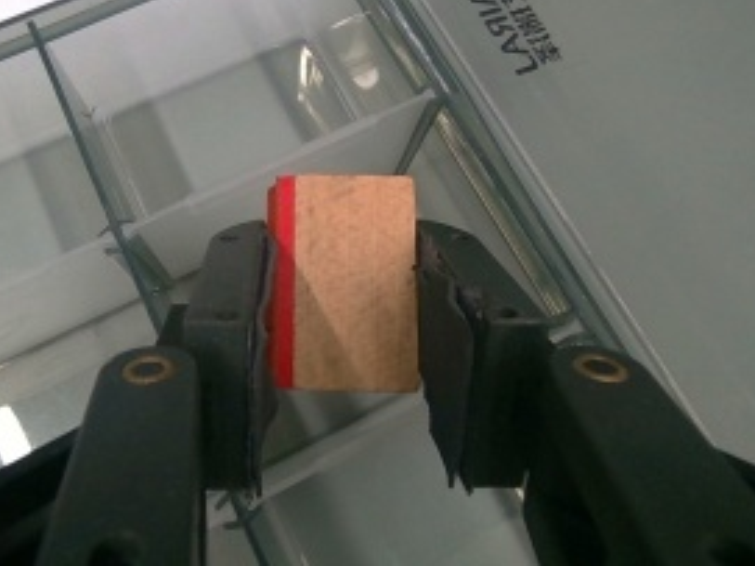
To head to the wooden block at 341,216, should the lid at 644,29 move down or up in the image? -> Down.
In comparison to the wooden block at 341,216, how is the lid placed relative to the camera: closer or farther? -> Farther.
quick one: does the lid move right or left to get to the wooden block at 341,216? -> Left.
